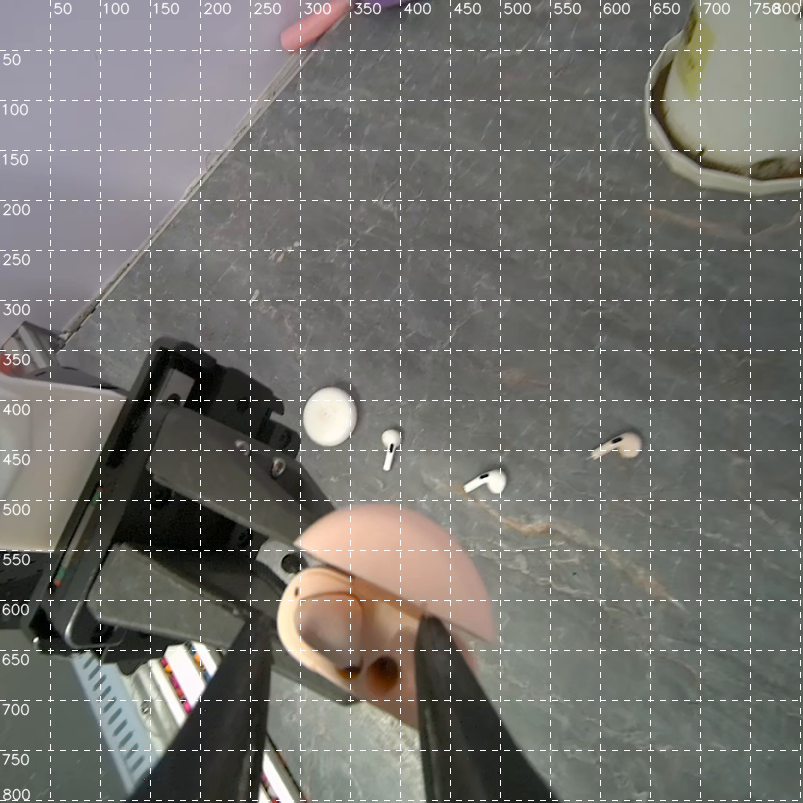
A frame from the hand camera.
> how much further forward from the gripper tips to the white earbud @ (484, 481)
22.4 centimetres.
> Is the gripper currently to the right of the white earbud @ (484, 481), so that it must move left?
No.
